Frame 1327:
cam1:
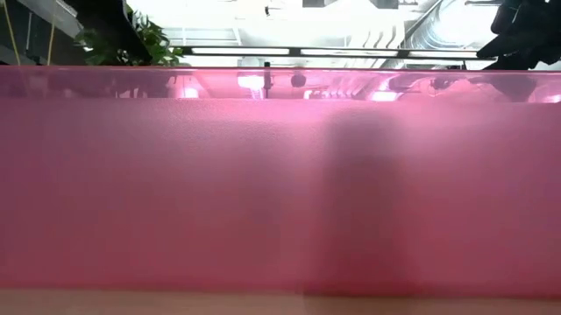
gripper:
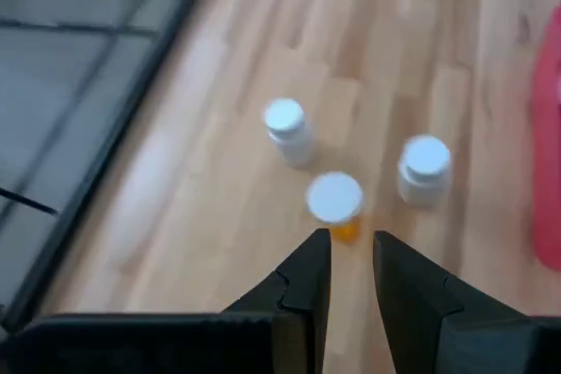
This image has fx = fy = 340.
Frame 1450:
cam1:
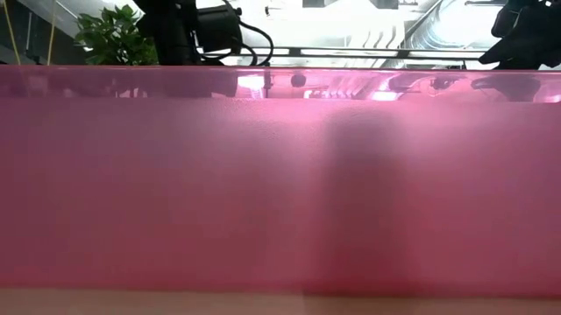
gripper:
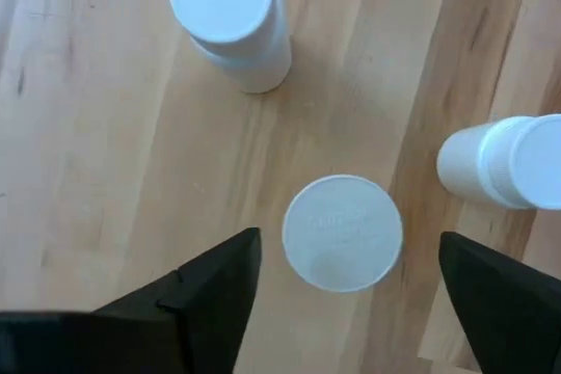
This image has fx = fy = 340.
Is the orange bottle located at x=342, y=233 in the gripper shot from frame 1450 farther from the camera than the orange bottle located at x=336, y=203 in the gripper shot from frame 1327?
no
